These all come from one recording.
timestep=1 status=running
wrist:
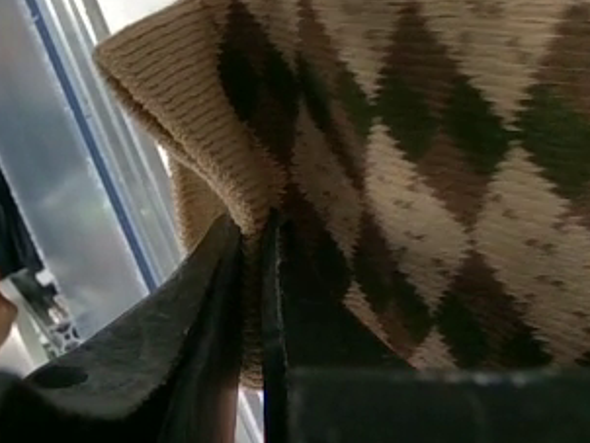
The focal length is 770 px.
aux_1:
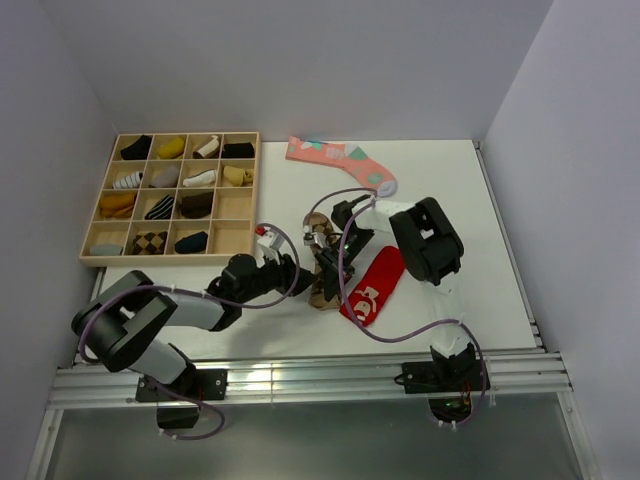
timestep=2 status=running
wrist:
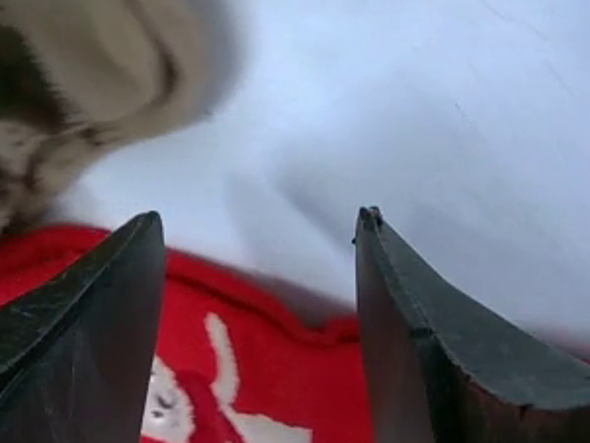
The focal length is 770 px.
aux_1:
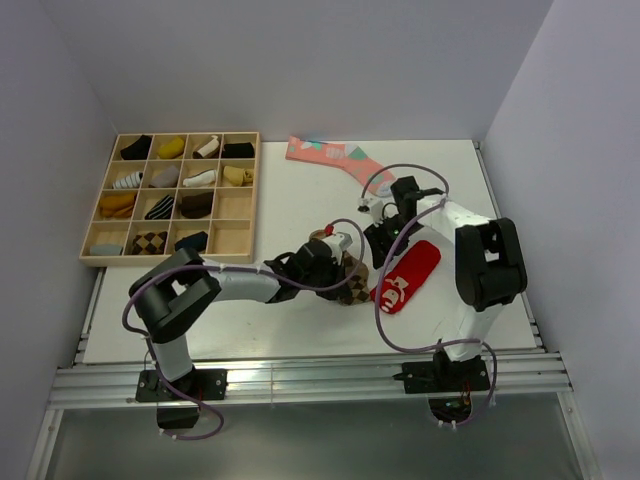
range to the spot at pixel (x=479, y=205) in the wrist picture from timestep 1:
10 centimeters.
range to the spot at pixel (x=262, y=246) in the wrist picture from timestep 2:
19 centimeters.
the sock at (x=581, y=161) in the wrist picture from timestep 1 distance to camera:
9 centimeters.
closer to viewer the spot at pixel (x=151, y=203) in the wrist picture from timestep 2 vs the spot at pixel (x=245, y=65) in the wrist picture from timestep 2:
The spot at pixel (x=245, y=65) in the wrist picture from timestep 2.
